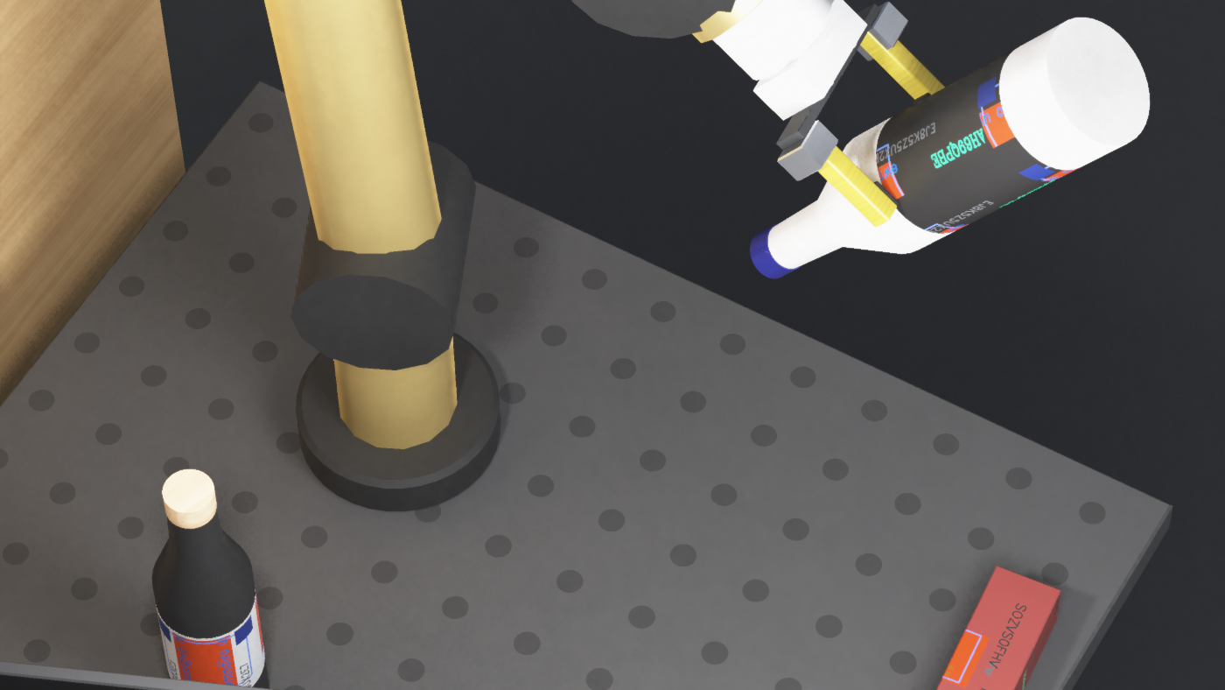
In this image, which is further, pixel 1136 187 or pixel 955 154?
pixel 1136 187

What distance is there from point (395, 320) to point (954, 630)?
1.347 ft

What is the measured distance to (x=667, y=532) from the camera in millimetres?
2750

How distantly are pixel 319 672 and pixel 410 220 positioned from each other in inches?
12.36

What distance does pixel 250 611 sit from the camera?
258.4 centimetres

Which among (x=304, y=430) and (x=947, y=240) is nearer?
(x=304, y=430)

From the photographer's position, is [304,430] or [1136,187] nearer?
[304,430]

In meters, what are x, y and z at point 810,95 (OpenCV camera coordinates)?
(0.113, -0.142, 2.457)

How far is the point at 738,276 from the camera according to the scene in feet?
12.481

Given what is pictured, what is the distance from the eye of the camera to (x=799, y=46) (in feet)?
8.035

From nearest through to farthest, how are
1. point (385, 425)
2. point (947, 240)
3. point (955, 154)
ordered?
point (955, 154) → point (385, 425) → point (947, 240)

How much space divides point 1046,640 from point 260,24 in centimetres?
148.4

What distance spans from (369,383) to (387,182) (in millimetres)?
205

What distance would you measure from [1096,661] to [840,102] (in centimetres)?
61.9

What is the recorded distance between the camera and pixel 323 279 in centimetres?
257.3

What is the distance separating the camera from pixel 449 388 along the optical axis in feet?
8.962

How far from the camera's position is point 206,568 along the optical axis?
253.4 centimetres

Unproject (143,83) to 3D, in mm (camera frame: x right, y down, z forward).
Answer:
(-327, -182, 3008)

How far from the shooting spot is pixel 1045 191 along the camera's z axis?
3855 mm

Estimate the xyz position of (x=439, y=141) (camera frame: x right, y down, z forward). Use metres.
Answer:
(-0.156, -0.184, 3.892)

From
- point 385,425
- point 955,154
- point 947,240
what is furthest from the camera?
point 947,240

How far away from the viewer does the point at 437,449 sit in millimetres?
2745

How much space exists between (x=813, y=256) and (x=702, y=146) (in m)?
1.306
